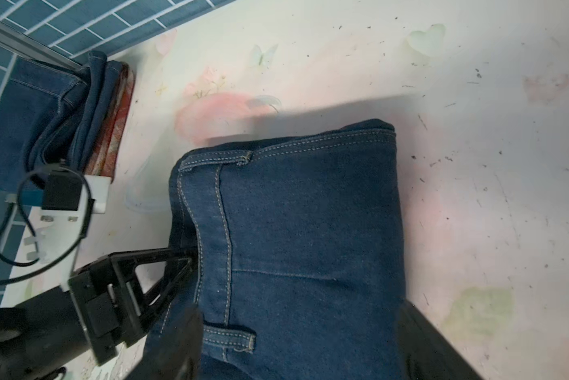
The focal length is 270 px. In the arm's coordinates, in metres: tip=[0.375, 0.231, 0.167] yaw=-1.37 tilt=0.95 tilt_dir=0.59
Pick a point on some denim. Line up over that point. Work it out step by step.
Denim: at (286, 212)
Spot straight below the gripper: (368, 296)
Gap right in the picture ≈ -0.053 m
Gap up in the picture ≈ 0.056 m
Picture right, in the arm's axes = (cos(yaw), sin(yaw)) = (cos(-1.37), sin(-1.37)) = (0.199, -0.980)
Picture up, in the arm's axes = (-sin(yaw), cos(yaw)) = (0.980, 0.199)
Move = gap right × picture right + gap up × picture up = -0.053 × (0.199, -0.980) + 0.056 × (0.980, 0.199) = (0.044, 0.063) m
New position = tip + move = (0.375, 0.231) + (0.044, 0.063) = (0.419, 0.294) m
Distance to move = √(0.044² + 0.063²) = 0.077 m
Lined up to begin with (within 0.02 m)? 0.077 ≥ 0.02, so no
